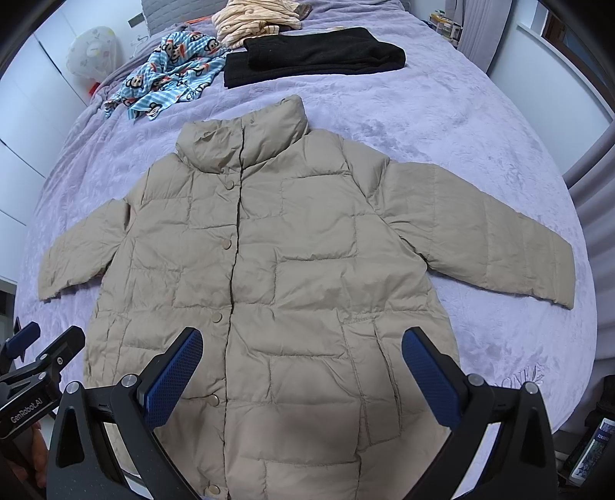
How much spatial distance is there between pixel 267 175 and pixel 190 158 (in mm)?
143

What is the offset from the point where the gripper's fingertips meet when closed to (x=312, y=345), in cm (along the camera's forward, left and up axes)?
(11.6, -1.1, -5.4)

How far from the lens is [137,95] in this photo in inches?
18.00

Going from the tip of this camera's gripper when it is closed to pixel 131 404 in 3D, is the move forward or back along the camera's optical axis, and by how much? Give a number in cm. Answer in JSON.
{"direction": "back", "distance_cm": 7.7}

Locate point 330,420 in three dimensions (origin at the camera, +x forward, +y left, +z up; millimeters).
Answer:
(204, -30, -164)

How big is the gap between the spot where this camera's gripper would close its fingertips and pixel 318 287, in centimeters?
14.3

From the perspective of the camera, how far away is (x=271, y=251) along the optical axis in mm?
302

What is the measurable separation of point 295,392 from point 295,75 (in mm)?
617

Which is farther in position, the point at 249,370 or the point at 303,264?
the point at 303,264

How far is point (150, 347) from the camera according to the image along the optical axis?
0.830ft

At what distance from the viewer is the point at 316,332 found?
254 millimetres

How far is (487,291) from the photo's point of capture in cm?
25.8

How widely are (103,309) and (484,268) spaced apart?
23.23 inches

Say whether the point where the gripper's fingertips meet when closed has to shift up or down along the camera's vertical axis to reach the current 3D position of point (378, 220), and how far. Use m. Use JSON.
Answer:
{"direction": "up", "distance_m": 0.090}

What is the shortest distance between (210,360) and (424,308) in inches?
10.27

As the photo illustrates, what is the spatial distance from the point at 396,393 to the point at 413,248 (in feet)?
0.562

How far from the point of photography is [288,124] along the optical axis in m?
0.315

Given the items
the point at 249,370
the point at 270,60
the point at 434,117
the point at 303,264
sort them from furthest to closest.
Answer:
1. the point at 270,60
2. the point at 434,117
3. the point at 303,264
4. the point at 249,370

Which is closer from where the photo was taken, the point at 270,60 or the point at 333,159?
the point at 333,159

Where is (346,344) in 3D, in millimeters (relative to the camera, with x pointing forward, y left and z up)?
(249, -49, -90)

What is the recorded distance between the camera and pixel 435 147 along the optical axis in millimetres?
338

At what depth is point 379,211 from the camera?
0.289 m

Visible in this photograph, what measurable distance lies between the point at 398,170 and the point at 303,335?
24.9cm

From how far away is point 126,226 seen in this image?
0.332 metres

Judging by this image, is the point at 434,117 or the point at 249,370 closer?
the point at 249,370

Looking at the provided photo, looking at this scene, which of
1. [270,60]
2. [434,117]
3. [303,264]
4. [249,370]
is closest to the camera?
[249,370]

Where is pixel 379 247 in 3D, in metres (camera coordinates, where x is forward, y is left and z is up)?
(0.273, -0.093, 0.018)
